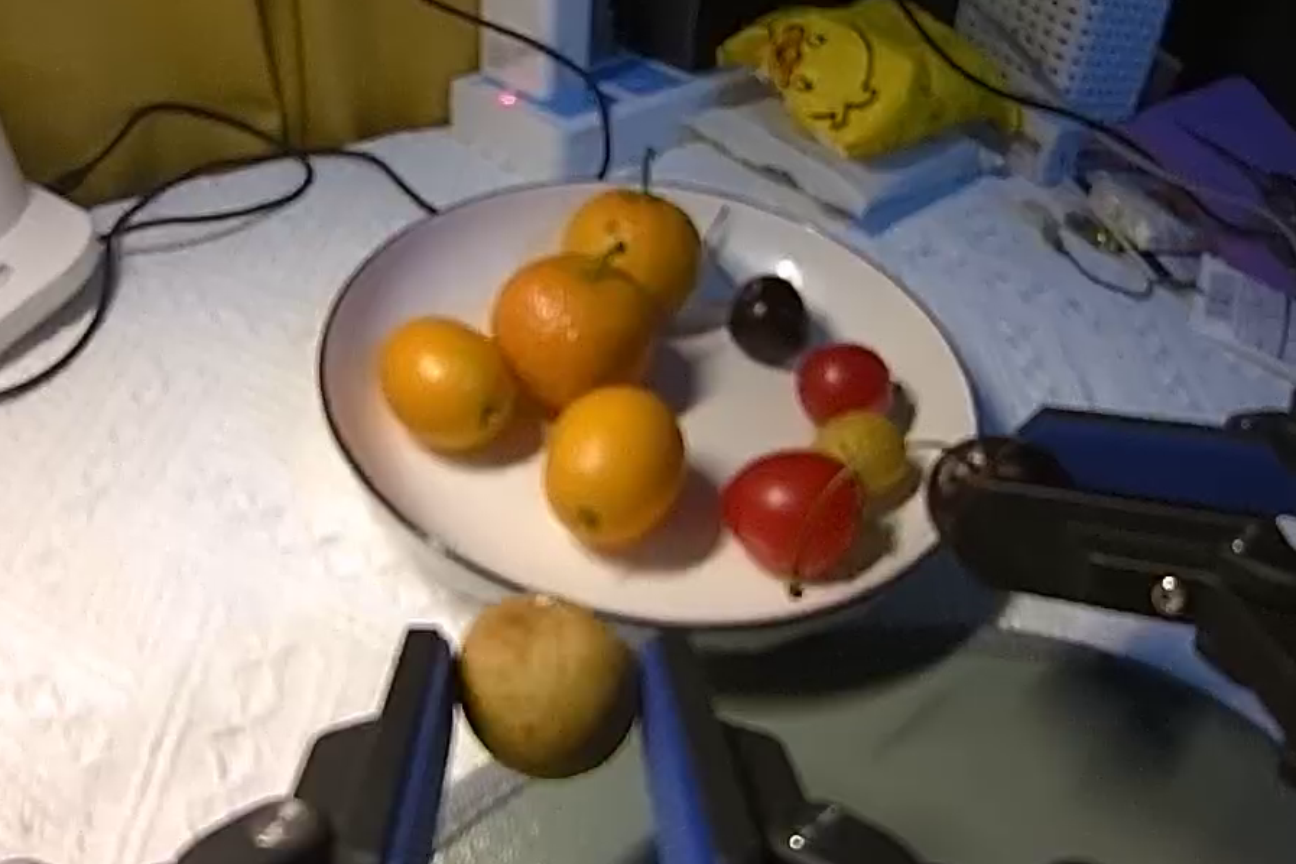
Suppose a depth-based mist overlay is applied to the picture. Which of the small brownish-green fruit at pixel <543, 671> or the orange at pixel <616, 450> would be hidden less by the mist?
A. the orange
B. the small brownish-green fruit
B. the small brownish-green fruit
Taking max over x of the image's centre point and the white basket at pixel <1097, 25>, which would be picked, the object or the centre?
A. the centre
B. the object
B. the object
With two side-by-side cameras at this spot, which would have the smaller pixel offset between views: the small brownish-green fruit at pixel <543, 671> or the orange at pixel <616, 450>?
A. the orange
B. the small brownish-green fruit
A. the orange
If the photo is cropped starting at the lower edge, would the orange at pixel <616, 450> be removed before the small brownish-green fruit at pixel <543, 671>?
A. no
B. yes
A. no
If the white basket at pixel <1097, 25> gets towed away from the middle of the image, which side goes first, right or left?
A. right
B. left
A. right
